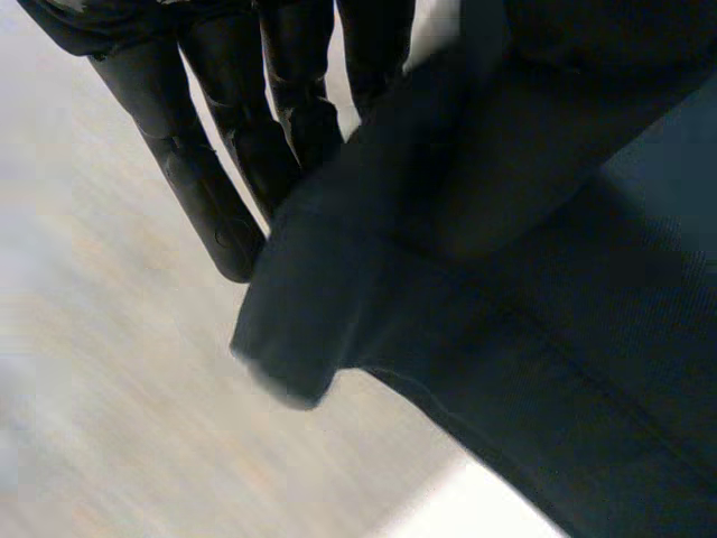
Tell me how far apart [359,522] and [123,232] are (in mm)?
406

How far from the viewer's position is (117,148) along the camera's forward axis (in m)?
0.478

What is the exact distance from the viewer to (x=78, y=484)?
450mm

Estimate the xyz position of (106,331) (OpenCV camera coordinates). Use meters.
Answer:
(-0.268, 0.062, 0.463)

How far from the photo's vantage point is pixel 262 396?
47.7cm

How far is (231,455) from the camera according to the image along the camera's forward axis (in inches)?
18.44

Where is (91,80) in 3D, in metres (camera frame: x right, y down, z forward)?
(-0.296, -0.213, 0.481)

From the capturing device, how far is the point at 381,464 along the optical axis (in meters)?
0.485

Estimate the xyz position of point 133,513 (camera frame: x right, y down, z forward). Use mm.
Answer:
(-235, 251, 453)

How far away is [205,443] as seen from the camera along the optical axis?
1.530 ft

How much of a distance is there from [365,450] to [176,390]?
0.704 ft

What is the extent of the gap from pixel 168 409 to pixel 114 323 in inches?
4.26

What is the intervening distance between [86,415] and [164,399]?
3.11 inches

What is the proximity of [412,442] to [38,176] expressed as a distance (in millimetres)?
500

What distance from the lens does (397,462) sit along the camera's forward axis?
48.7 cm

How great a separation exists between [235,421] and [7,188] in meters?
0.347

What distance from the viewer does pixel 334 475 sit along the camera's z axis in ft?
1.570

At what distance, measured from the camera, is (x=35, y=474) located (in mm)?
446
